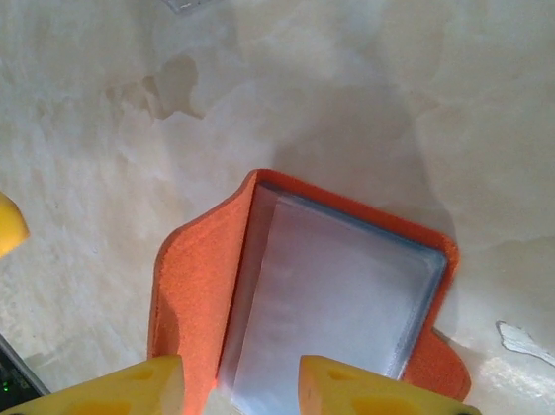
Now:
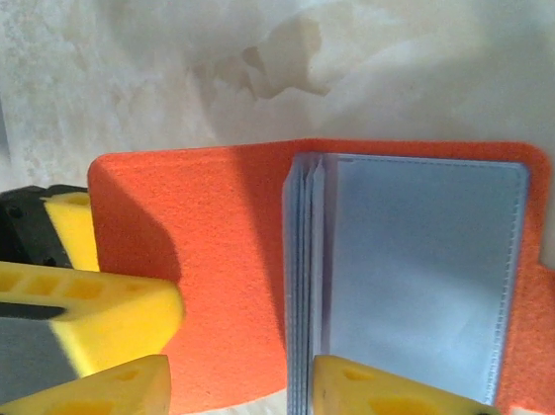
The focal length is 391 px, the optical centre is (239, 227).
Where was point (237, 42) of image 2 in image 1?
[138, 71]
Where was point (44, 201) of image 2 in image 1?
moved
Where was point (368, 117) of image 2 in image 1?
[231, 137]
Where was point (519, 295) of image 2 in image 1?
moved
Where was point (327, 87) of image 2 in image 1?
[203, 112]
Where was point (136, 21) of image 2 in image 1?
[57, 44]
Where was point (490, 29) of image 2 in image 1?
[301, 76]
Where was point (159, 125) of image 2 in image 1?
[78, 139]
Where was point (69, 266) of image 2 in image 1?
out of view
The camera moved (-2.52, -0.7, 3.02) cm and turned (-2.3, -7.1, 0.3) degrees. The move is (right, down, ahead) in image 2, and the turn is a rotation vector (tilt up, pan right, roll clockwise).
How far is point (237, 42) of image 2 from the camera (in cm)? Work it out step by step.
In image 1: (138, 71)
Lens distortion: small
Without the rotation = (138, 71) rotated by (2.3, 7.1, -0.3) degrees = (186, 57)
Disparity in x = 186 − 237 = -51 px
Pixels from centre = 186 − 239 = -53 px
Depth = (focal length × move right − pixels from centre × move ahead) / disparity = (391 × (-2.52) − (-53) × 3.02) / (-51) = (-985.32 − (-160.06)) / (-51) = -825.26 / (-51) = 16.2 cm
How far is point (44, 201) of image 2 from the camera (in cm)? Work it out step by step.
In image 1: it moved, so can't triangulate
Depth ≈ 16.5 cm
